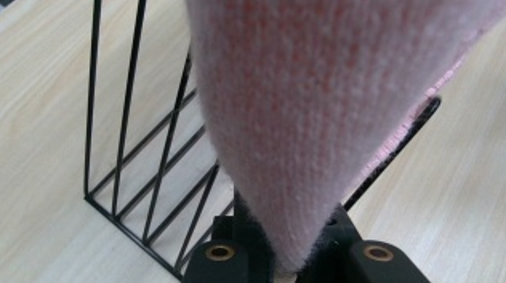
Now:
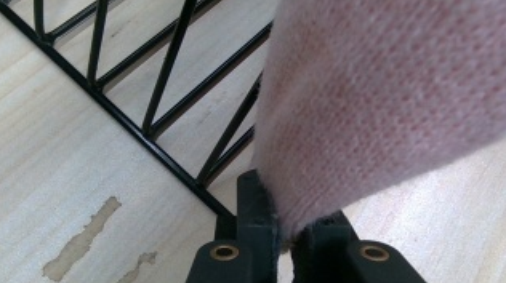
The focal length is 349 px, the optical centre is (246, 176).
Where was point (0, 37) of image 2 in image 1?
[90, 218]
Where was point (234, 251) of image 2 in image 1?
on the gripper
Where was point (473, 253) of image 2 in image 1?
out of view
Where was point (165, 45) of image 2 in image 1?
[183, 209]
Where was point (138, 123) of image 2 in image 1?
[171, 262]
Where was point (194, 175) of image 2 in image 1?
out of view
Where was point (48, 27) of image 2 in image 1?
[116, 208]
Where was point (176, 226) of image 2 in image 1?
out of view
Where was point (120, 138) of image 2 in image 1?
[162, 272]
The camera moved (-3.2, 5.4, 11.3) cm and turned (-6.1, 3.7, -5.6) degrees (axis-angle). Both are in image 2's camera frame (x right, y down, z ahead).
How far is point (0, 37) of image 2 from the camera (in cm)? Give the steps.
In image 1: (90, 218)
Lens distortion: small
Without the rotation = (90, 218) rotated by (6.1, -3.7, 5.6) degrees = (61, 165)
Shift in y = 165 - 37 = 128 px
Pixels from centre = 165 - 176 = -11 px
Depth = (focal length * move down - pixels from centre * move ahead) / shift = (349 * 5.4 - (-11) * 11.3) / 128 = (1884.6 - (-124.3)) / 128 = 2008.9 / 128 = 15.7 cm
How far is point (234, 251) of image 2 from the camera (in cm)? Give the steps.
In image 1: it moves with the camera, so can't triangulate
Estimated depth ~ 7.2 cm
